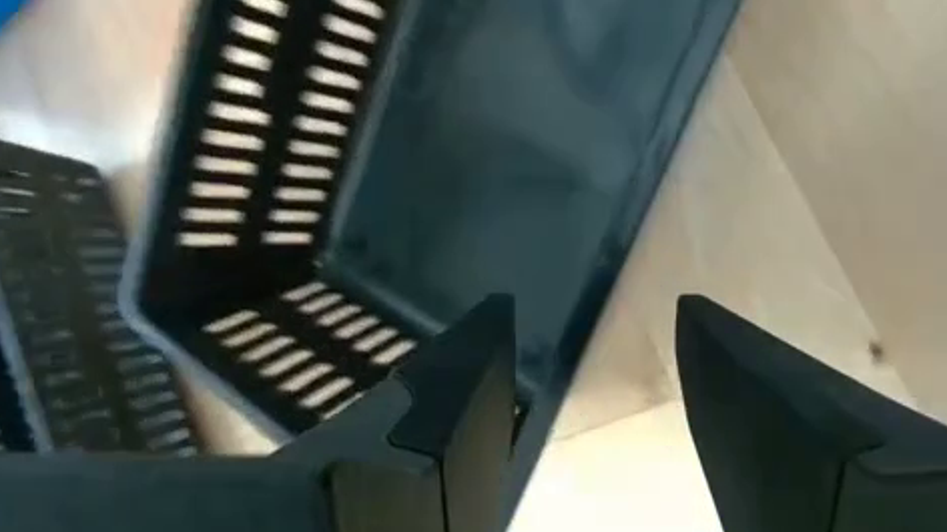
### State whether the black basket at pixel (25, 374) appears left or right of the gripper.
Left

### How far away along the pointing direction is the black basket at pixel (25, 374) from the gripper fingertips?
58 millimetres

### Report the black basket at pixel (25, 374)'s offset above or below the gripper's aim line in the tool frame.
Down: 48 millimetres

